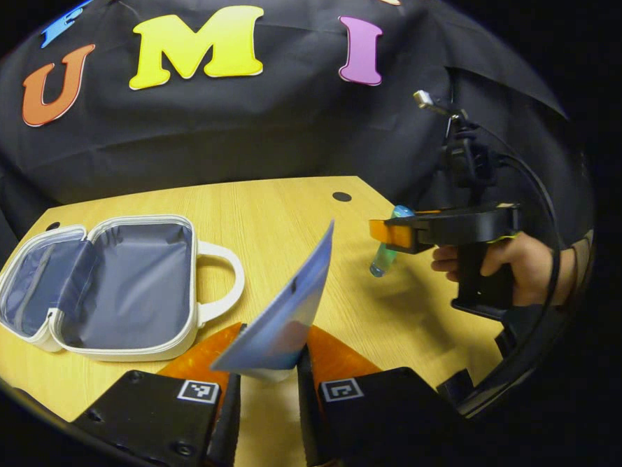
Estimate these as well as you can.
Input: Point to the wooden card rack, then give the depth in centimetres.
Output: wooden card rack not visible
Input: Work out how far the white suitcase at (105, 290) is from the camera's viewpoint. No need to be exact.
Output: roughly 24 cm
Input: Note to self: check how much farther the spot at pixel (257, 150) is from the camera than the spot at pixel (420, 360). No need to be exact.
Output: roughly 32 cm
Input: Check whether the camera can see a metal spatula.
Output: no
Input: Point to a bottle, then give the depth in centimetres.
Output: (385, 255), 36 cm
